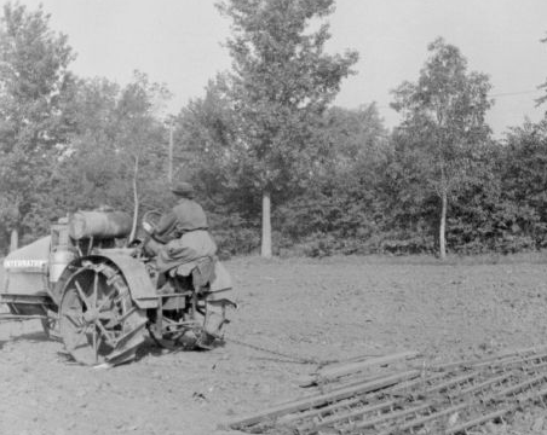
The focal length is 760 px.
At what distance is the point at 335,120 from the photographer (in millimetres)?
27561

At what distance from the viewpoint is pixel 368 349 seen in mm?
8346

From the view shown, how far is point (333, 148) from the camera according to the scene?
26.9 m

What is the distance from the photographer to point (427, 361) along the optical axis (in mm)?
7067

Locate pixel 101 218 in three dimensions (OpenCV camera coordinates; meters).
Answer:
(-1.86, 0.01, 8.22)

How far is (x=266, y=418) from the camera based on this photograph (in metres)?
5.16

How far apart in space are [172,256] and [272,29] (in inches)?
800

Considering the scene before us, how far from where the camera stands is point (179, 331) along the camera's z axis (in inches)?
320

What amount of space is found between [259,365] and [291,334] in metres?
2.27

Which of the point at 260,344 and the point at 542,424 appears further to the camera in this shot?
the point at 260,344

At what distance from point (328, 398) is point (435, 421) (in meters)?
0.80

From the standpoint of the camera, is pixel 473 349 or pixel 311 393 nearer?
pixel 311 393

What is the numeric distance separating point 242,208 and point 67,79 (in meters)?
8.98

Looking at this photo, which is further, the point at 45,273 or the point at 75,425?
the point at 45,273

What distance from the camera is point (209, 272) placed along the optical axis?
7604 mm

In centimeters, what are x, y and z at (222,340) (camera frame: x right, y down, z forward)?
(-58, 139, 858)

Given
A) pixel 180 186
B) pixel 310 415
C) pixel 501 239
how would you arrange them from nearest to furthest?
pixel 310 415, pixel 180 186, pixel 501 239

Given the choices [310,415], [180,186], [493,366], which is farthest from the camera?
[180,186]

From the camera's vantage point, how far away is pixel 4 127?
1115 inches

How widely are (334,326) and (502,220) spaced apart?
46.7 ft

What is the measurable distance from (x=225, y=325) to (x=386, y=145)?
1680 cm

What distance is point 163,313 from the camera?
8.20 metres

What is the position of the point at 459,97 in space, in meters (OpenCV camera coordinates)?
(5.42, -3.51, 22.02)
